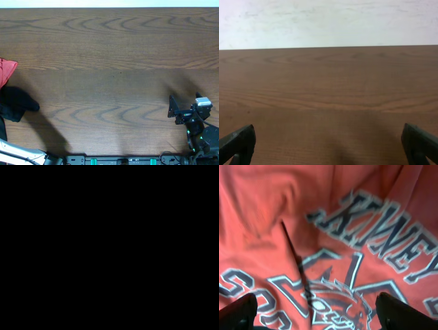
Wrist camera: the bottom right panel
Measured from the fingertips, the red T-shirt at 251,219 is 7cm away.
